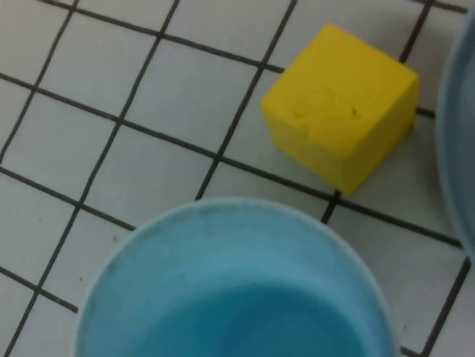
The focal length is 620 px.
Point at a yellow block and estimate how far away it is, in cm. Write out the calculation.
Location: (340, 106)
Edges: (298, 159), (384, 54)
Span in the image = sqrt((384 - 298)^2 + (159 - 54)^2) = 136 px
Physical span ≈ 4.6 cm
Depth = focal length * physical span / span in the image = 620 * 4.6 / 136 = 21.0 cm
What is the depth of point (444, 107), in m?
0.205
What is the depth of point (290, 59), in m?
0.242
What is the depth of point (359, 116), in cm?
19.6
